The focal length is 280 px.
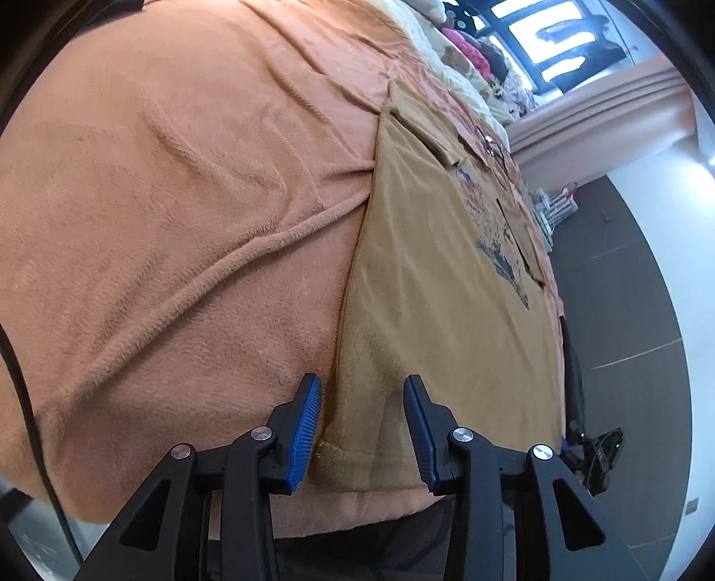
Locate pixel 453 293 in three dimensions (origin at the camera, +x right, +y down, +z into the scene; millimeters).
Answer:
(78, -13, 219)

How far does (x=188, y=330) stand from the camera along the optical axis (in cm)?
8.8

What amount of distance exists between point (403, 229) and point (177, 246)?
153mm

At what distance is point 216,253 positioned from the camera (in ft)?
0.339

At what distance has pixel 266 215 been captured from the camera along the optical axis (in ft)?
0.410

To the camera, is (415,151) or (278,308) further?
(415,151)

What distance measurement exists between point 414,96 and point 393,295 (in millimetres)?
467

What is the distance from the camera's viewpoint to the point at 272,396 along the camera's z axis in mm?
103

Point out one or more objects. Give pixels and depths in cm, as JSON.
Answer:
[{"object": "orange blanket", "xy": [178, 201], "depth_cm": 9.6}, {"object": "tan T-shirt", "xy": [438, 277], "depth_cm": 20.9}]

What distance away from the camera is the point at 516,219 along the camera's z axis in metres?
0.590

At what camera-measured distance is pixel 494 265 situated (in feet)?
1.035

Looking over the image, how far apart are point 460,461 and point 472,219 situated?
0.320 m

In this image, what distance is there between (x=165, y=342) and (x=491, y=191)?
61.6 cm

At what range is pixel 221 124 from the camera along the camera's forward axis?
4.75 inches

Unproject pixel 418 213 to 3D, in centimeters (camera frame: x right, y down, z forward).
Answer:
(5.1, -8.0, 21.9)

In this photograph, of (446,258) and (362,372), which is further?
(446,258)

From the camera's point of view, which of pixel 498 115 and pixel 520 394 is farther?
pixel 498 115

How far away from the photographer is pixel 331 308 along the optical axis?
0.439 ft
